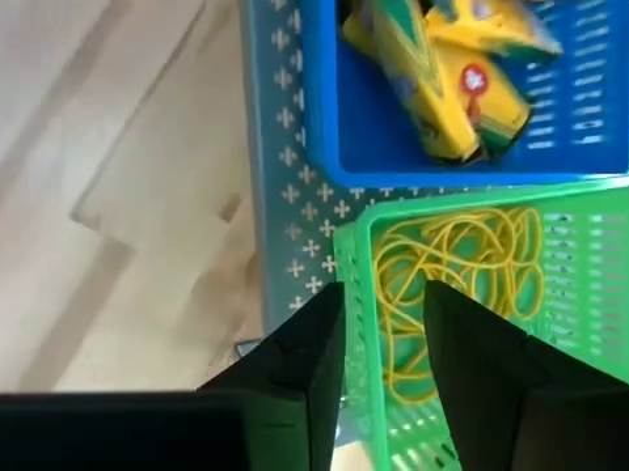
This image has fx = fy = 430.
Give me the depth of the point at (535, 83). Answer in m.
Maybe 0.219 metres.
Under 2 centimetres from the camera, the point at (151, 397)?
no
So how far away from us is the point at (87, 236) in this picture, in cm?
Looks like 29.0 centimetres.
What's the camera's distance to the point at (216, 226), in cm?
31.6 centimetres, roughly.
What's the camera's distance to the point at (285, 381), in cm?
The camera is 6.1 centimetres from the point at (285, 381).
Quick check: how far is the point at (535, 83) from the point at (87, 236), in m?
Roughly 0.287 metres.
